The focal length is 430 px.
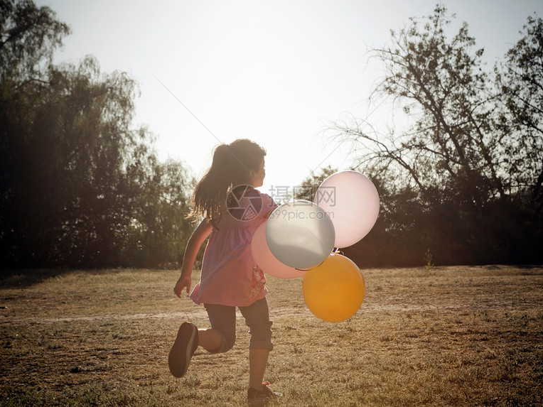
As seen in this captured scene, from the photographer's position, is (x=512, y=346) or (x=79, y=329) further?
(x=79, y=329)

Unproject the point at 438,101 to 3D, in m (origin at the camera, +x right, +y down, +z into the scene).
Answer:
(7.57, -4.62, 19.42)

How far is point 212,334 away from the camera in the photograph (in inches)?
108

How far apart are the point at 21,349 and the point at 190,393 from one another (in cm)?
249

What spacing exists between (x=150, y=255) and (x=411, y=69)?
1481 centimetres

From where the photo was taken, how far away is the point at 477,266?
15262mm

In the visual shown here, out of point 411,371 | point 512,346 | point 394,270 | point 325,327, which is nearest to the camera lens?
point 411,371

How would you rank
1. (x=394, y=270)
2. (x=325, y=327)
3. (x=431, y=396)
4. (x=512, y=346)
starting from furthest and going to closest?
(x=394, y=270) > (x=325, y=327) > (x=512, y=346) > (x=431, y=396)

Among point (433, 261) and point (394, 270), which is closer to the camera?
point (394, 270)

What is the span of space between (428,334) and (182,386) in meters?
2.70

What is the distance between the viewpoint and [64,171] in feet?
57.5

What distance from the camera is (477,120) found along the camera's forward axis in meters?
18.9

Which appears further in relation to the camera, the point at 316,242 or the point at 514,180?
the point at 514,180

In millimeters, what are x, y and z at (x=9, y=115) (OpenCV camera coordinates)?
(-9765, -3287, 16326)

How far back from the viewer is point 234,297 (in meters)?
2.72

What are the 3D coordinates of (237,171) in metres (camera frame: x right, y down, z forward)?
(-0.23, -0.22, 2.98)

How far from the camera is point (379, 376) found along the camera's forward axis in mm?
3166

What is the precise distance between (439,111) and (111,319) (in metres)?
17.4

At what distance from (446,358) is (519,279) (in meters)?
7.74

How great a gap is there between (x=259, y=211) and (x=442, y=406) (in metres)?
1.62

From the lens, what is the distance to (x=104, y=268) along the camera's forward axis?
1812 centimetres

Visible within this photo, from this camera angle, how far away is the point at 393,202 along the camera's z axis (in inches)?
745

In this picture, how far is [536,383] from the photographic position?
284 cm
